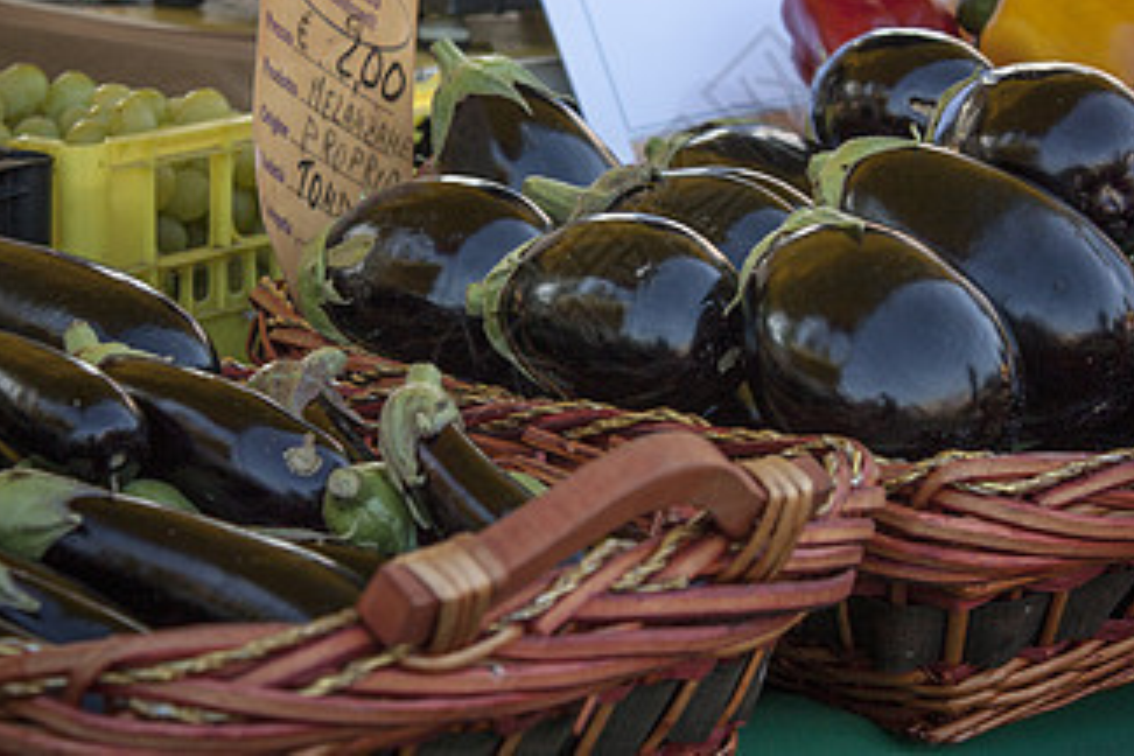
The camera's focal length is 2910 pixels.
Could you tell me how far apart the yellow plastic crate located at (131, 218) and the eggplant located at (148, 551) really are? Reply in plain English. My estimate is 0.40 m.
What is the depth value of the yellow plastic crate located at (131, 218)? Reply in plain English. That's 1.31 m.
Taking the eggplant located at (148, 551) as the reference, how far behind it is the small white price card located at (330, 36) in depth? Reply in plain English. It's 0.37 m deeper.
nearer the camera? the spot at pixel (1034, 96) or the spot at pixel (285, 460)
Reply in plain English. It's the spot at pixel (285, 460).
depth of the spot at pixel (855, 8)
Reply in plain English. Estimated at 1.56 m.
the depth at the spot at pixel (502, 120)? Reply in plain English. Roughly 1.27 m.
What is the direct line distance between the spot at pixel (502, 120) and the small white price card located at (330, 36)? Reply in plain English. roughly 0.10 m
The spot at pixel (855, 8) to the spot at pixel (285, 460), how far? Reply in plain English. Close to 0.64 m.
